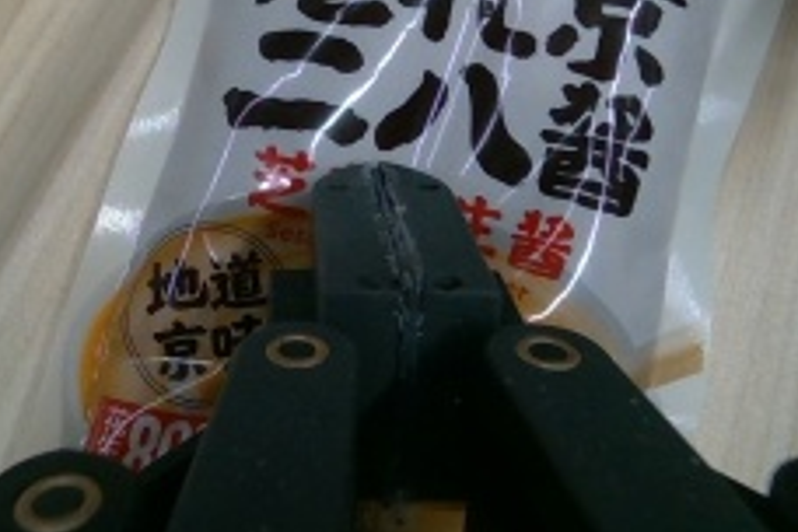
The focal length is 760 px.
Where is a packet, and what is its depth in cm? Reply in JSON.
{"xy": [481, 8], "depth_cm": 10.5}
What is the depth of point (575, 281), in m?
0.097
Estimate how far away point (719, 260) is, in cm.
11.9
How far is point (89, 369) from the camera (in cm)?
10.0
